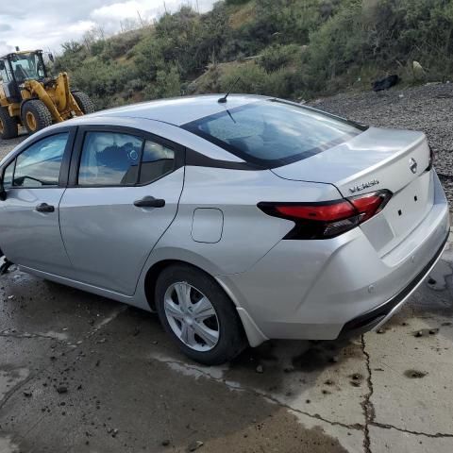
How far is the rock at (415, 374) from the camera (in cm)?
295.7
